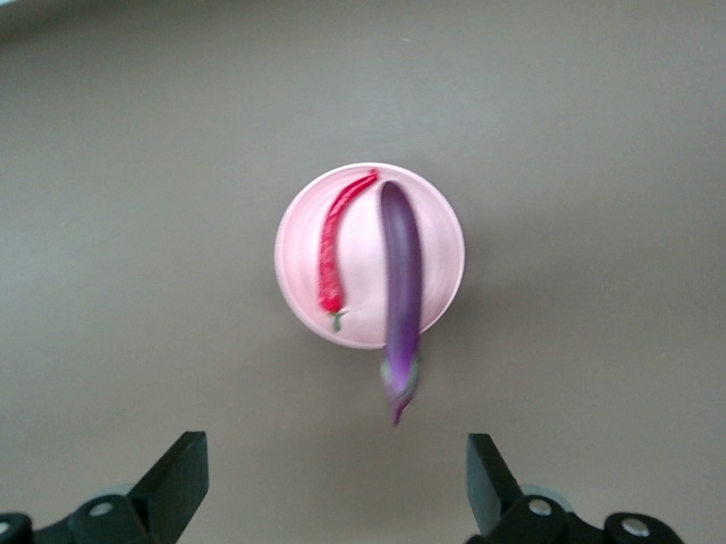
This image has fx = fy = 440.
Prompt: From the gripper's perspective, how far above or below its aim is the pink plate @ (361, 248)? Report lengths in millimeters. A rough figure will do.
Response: 65 up

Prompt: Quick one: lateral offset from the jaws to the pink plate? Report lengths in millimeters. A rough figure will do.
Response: 4 right

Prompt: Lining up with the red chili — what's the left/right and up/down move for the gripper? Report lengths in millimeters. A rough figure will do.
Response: 28 left, 12 up

